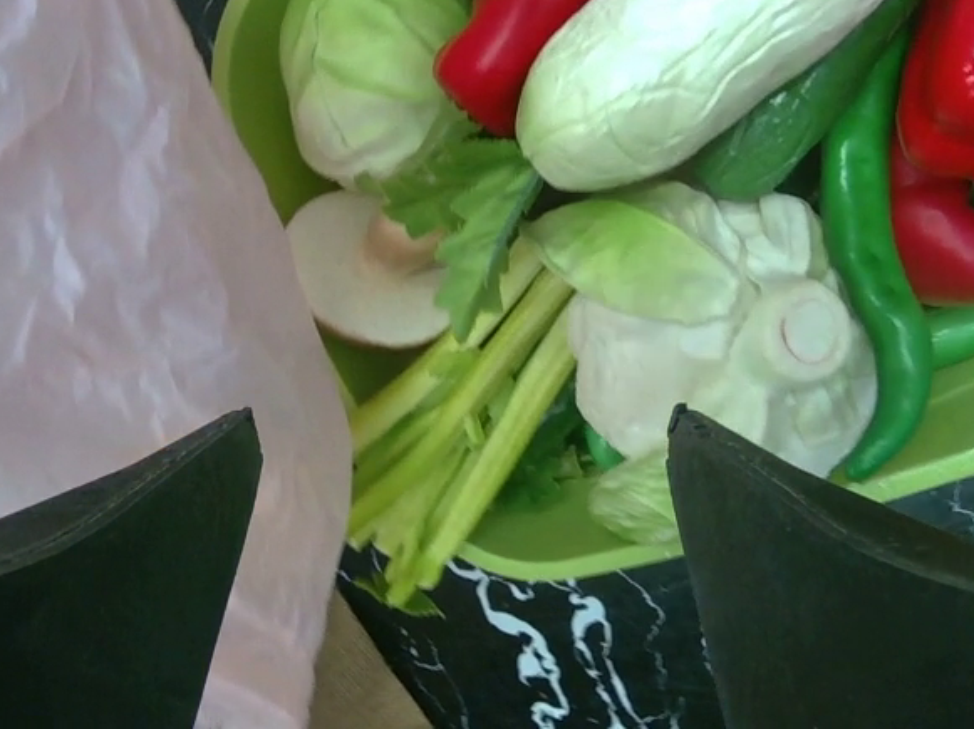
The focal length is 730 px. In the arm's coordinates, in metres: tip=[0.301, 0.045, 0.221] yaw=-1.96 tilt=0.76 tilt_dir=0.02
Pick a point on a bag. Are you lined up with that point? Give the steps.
Bag: at (32, 305)
Spot straight below the gripper: (571, 334)
Offset right in the image ≈ -0.087 m
Offset up in the image ≈ 0.025 m
Image right, in the arm's axes = (cos(yaw), sin(yaw)) = (cos(-1.96), sin(-1.96)) = (-0.379, -0.925)
Image up, in the arm's axes = (-sin(yaw), cos(yaw)) = (0.925, -0.379)
Move = offset right · image right + offset up · image up = -0.087 · (-0.379, -0.925) + 0.025 · (0.925, -0.379) = (0.056, 0.071) m
Goal = tip + move = (0.301, 0.045) + (0.056, 0.071) = (0.357, 0.116) m
Length of the move = √(0.056² + 0.071²) = 0.090 m
Lined up (within 0.02 m)? 0.090 ≥ 0.02, so no
